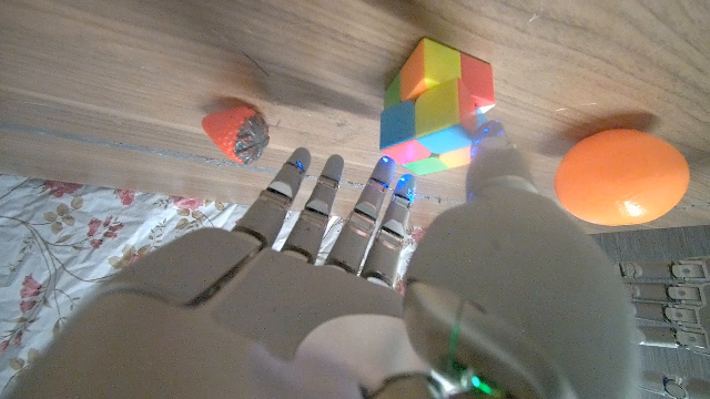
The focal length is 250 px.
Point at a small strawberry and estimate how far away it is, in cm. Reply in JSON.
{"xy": [235, 129], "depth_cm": 18.3}
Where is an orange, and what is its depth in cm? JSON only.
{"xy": [621, 178], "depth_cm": 17.7}
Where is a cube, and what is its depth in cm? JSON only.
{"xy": [438, 105], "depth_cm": 12.5}
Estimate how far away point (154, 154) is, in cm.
30.2
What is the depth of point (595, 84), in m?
0.158
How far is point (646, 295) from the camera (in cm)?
28.7
